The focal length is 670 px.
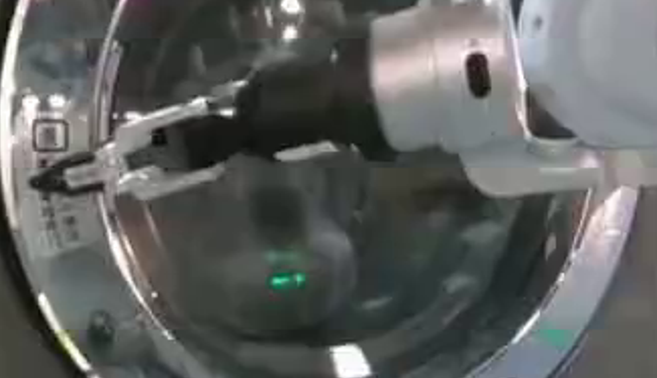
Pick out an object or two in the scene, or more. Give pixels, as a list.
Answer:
- chrome ring [39,221]

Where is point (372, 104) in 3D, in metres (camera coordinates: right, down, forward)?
(0.018, -0.037, 0.306)

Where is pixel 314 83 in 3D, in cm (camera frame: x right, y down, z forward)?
(-0.8, -4.9, 32.1)

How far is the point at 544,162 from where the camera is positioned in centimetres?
29.1

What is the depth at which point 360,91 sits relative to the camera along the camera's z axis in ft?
1.015

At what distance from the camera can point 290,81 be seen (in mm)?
326

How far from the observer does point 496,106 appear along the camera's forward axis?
283 mm

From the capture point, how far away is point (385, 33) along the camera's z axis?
305 mm

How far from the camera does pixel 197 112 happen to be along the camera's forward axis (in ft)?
1.080

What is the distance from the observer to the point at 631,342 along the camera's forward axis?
2.657 ft

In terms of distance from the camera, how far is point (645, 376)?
2.695 feet

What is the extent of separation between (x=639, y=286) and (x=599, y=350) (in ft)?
0.279
